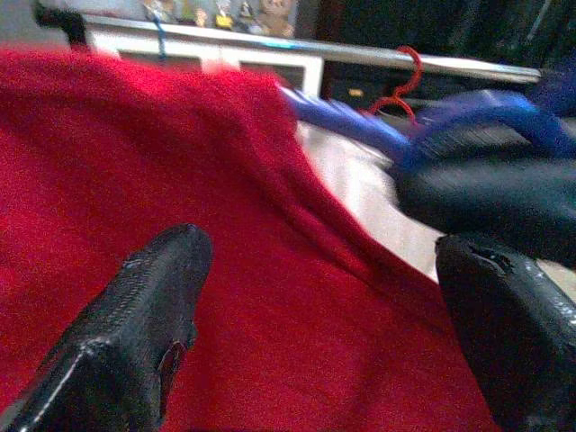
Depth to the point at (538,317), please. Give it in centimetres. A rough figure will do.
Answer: 6
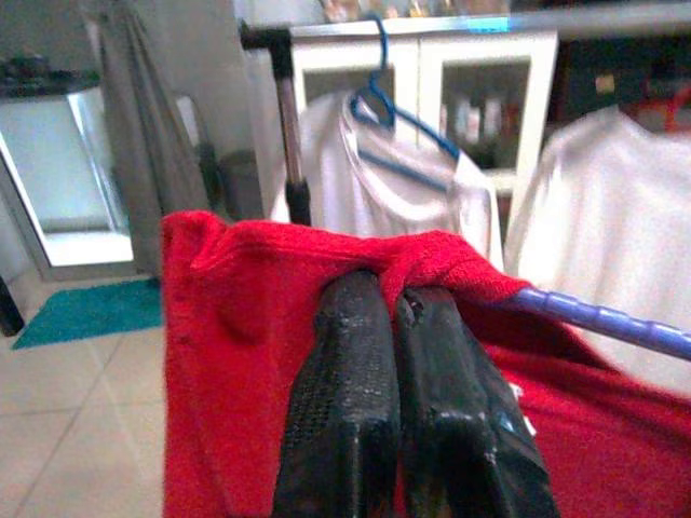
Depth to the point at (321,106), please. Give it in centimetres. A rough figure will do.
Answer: 54
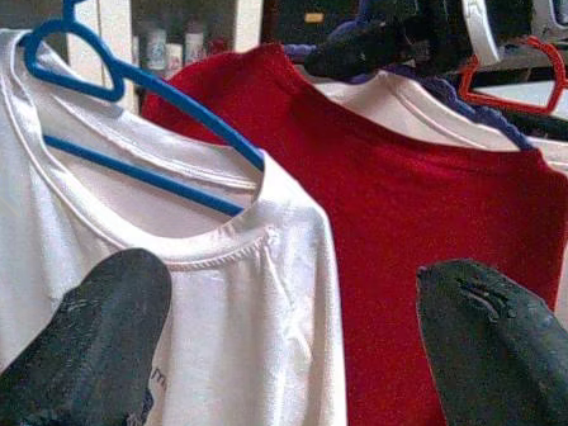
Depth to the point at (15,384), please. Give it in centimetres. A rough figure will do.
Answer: 6
